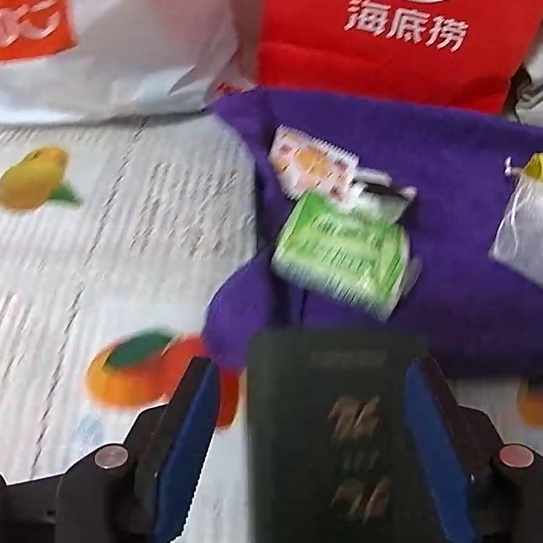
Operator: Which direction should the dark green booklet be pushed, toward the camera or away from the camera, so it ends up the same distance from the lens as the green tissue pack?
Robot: Away from the camera.
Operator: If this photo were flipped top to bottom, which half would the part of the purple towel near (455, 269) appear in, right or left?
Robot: Right.
